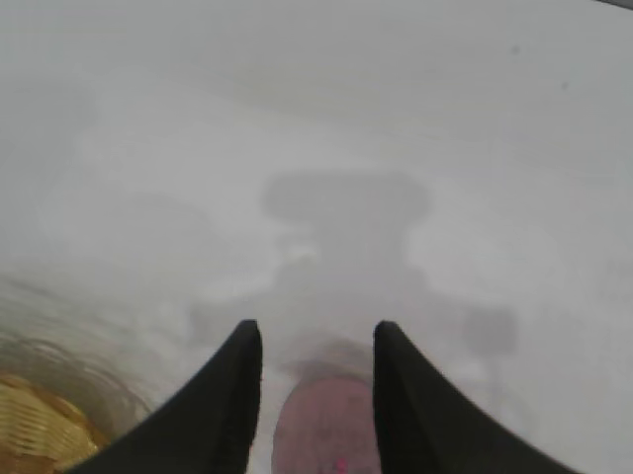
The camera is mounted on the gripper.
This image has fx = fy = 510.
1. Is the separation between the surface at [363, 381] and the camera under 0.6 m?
Yep
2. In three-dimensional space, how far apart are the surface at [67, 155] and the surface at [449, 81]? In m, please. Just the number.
0.224
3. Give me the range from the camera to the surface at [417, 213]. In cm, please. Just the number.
28.3
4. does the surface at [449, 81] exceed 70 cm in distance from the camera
Nope
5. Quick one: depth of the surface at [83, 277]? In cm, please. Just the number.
29.3
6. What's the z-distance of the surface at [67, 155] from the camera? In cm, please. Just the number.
29.9
